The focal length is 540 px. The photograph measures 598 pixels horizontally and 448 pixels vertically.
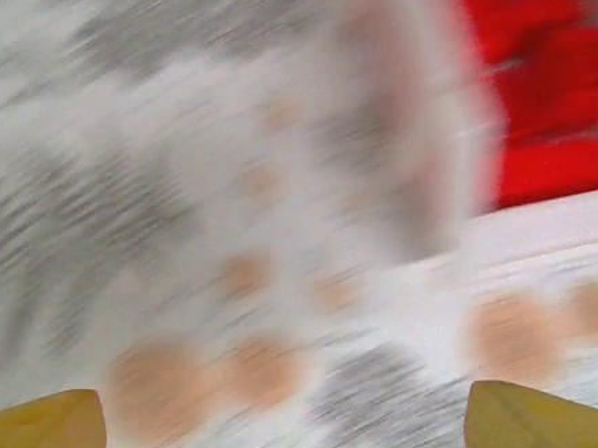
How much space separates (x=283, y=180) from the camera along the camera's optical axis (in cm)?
23.9

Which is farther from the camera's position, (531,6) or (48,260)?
(531,6)

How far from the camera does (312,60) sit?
0.262m

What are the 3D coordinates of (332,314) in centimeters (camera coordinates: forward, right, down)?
(22.2, 1.4, 3.7)

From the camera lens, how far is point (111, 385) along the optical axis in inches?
7.93

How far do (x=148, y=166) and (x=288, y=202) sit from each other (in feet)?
0.209

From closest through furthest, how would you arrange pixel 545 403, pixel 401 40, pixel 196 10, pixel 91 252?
pixel 545 403, pixel 401 40, pixel 91 252, pixel 196 10

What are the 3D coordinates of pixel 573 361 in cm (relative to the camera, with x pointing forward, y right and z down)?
(22.8, 11.5, 5.7)

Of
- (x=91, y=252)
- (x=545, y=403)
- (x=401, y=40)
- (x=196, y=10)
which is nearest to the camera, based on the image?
(x=545, y=403)

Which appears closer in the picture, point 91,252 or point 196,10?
point 91,252

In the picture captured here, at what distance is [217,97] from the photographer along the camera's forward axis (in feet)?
0.816

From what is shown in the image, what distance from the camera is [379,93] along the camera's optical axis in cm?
26.1

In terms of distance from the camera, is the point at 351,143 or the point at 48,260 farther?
the point at 351,143

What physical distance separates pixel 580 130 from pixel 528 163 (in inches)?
1.48

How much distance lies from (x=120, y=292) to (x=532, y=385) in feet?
0.566

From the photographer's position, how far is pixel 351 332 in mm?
220

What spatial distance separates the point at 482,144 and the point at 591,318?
115 mm

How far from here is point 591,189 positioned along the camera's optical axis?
0.216m

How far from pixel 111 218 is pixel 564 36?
208 mm

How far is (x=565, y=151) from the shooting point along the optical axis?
22.2 centimetres

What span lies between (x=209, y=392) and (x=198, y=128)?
116 mm

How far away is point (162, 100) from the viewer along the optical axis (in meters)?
0.245

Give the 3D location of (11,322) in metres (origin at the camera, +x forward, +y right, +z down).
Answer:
(0.204, -0.113, 0.039)
